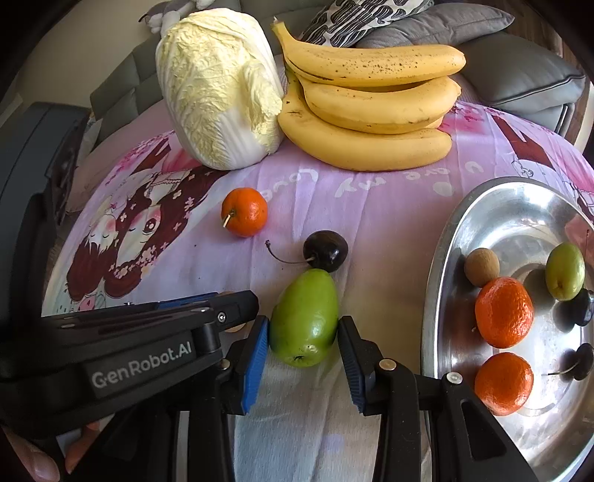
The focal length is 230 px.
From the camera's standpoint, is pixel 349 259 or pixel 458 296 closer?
pixel 458 296

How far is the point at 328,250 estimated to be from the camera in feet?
0.450

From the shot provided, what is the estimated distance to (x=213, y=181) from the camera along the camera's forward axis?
23.0 centimetres

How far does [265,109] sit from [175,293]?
0.524 ft

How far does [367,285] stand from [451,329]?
6.0 centimetres

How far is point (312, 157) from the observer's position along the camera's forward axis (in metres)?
0.202

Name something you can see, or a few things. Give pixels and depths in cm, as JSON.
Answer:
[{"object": "green pear-shaped fruit", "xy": [303, 319], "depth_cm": 10.8}]

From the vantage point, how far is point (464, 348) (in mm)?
102

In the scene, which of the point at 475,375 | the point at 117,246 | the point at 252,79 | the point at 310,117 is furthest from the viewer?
the point at 117,246

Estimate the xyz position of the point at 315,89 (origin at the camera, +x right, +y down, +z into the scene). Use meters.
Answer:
(0.012, -0.145, 0.152)

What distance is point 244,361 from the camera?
81 mm

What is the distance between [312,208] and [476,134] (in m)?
0.230

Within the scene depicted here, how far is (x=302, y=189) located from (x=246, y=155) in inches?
2.74

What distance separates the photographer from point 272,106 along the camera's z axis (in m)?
0.130

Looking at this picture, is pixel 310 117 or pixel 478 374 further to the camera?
pixel 310 117

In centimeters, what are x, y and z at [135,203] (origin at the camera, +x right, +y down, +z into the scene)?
(-23.5, -8.2, 25.4)

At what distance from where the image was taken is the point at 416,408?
5.2 cm

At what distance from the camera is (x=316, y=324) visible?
0.351ft
